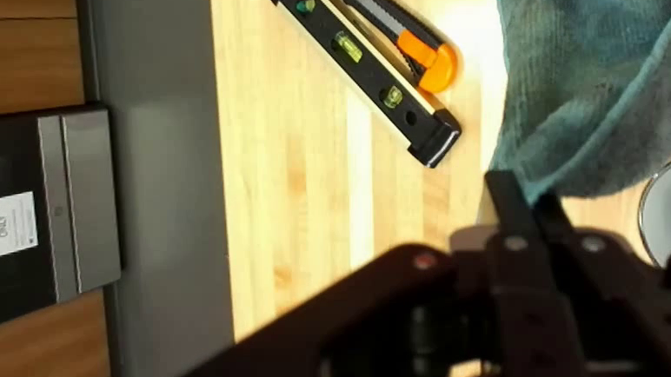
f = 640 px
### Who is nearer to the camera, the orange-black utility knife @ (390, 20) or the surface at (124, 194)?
the orange-black utility knife @ (390, 20)

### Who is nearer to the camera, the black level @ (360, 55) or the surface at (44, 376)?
the black level @ (360, 55)

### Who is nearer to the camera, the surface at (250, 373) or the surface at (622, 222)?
the surface at (250, 373)

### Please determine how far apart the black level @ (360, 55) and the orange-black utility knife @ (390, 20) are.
0.04m

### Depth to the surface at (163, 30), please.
2.36m

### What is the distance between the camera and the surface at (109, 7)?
2.56m

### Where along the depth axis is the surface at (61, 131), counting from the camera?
2.50m

